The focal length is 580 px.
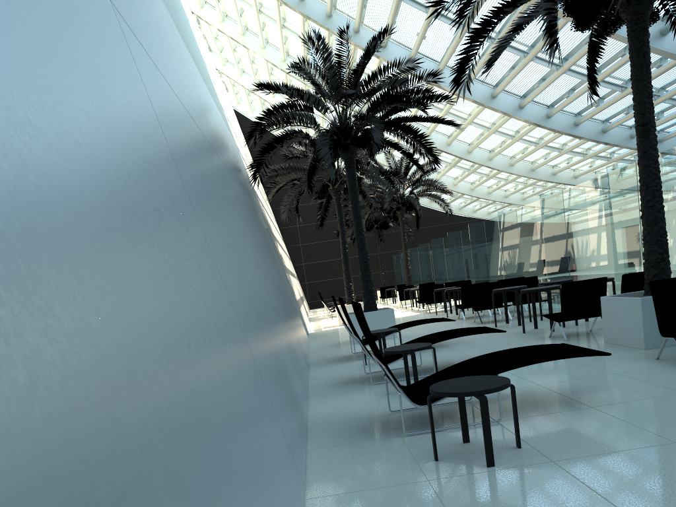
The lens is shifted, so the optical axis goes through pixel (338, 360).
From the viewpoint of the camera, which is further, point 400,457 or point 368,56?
point 368,56

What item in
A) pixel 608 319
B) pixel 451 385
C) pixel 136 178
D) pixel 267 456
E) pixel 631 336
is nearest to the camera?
pixel 136 178

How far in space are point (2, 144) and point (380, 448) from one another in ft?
12.0

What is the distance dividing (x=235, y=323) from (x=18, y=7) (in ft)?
6.74

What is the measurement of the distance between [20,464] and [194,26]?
72.3 feet

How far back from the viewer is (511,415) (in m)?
4.98

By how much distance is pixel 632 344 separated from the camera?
7376 millimetres

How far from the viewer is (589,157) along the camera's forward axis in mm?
21588

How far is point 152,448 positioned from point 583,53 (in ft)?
53.6

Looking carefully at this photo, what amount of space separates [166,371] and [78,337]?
1.80 ft

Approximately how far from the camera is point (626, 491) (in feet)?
10.2

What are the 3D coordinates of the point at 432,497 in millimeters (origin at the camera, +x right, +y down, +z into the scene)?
(559, 814, 3422)

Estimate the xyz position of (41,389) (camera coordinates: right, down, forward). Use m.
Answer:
(-0.53, 0.05, 1.02)

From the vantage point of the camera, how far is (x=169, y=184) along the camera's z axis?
3.10 m

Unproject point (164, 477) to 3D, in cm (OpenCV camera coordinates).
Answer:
(-44, 29, 145)

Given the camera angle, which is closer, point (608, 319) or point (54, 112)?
point (54, 112)

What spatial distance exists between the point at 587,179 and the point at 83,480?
27.6 meters

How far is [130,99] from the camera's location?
2913 mm

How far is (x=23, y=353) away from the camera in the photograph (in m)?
1.01

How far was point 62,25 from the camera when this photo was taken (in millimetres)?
2127

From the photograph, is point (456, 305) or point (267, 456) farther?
point (456, 305)

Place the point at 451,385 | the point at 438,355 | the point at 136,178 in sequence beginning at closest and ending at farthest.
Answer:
the point at 136,178 < the point at 451,385 < the point at 438,355

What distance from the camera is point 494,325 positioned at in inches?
489
